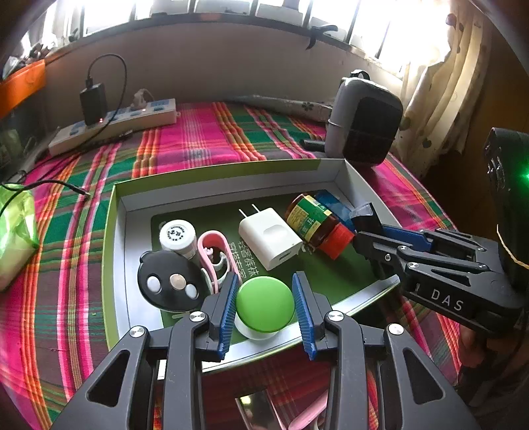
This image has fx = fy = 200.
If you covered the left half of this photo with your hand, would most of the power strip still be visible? no
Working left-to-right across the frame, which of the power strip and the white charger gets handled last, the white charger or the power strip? the white charger
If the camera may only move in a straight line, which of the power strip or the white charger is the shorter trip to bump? the white charger
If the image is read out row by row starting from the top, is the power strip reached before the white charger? yes
